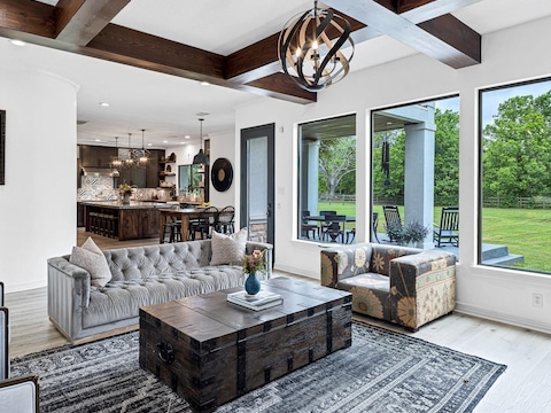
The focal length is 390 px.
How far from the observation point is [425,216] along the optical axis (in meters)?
4.85

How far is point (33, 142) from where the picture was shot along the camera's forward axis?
4885mm

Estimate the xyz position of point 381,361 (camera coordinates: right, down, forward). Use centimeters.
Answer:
(81, 119, 307)

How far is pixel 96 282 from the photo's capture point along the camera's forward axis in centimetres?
341

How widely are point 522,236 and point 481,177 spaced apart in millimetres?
720

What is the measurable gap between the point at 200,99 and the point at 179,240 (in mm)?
3319

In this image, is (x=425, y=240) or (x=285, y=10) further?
(x=425, y=240)

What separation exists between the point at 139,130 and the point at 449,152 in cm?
756

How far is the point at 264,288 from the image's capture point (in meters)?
3.39

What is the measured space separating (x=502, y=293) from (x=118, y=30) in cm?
454

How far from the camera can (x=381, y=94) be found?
197 inches

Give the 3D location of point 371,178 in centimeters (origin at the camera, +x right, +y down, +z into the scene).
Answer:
(128, -38, 530)

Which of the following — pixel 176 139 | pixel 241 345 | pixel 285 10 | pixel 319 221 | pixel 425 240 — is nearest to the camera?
pixel 241 345

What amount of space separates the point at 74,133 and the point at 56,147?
0.35m

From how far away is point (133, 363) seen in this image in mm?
2853

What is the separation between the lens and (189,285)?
12.5 feet

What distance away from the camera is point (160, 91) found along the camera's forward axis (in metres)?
5.81

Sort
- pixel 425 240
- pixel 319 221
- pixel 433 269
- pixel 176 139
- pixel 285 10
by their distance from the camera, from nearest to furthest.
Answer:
pixel 285 10 < pixel 433 269 < pixel 425 240 < pixel 319 221 < pixel 176 139

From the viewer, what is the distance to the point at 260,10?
325cm

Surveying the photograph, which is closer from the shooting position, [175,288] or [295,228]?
[175,288]

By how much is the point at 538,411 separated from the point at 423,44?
2.88 metres

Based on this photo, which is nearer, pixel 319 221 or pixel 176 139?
pixel 319 221

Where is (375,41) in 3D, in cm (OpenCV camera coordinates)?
(106, -176, 415)
